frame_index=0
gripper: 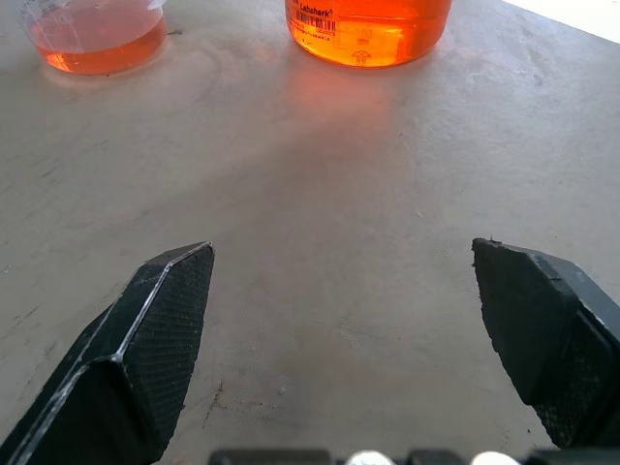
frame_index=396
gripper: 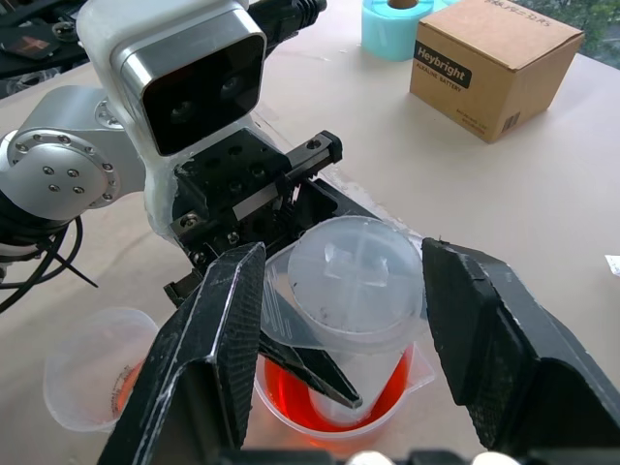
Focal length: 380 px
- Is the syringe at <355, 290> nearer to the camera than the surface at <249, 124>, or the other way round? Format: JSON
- {"answer": "syringe at <355, 290>"}
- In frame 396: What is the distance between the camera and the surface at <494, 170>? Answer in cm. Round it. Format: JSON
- {"answer_cm": 39}
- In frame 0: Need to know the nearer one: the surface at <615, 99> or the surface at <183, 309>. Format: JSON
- {"answer": "surface at <183, 309>"}
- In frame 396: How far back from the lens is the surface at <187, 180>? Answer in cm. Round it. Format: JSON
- {"answer_cm": 14}
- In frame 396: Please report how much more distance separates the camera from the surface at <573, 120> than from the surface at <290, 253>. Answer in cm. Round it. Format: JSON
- {"answer_cm": 28}
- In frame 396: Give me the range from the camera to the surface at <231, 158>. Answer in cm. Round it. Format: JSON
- {"answer_cm": 14}
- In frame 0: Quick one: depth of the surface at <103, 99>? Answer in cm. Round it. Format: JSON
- {"answer_cm": 19}
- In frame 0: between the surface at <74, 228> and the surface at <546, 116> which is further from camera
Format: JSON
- {"answer": "surface at <546, 116>"}
